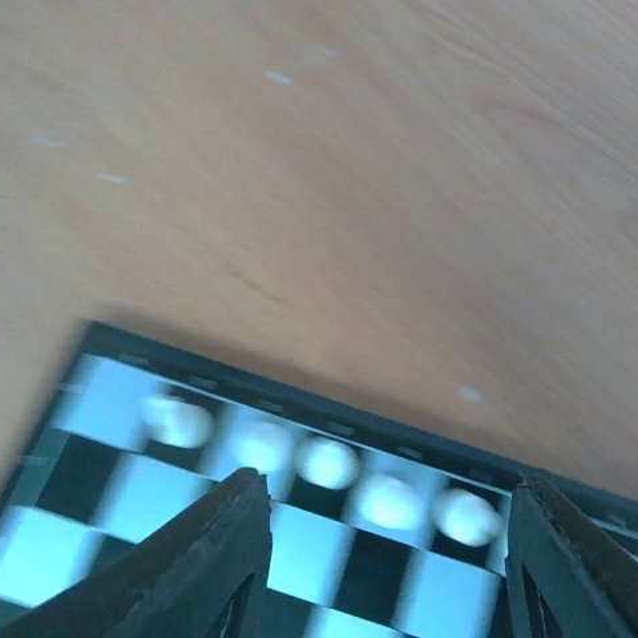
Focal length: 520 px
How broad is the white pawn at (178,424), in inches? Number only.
0.7
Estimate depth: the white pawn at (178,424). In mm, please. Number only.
215
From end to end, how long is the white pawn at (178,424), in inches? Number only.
1.2
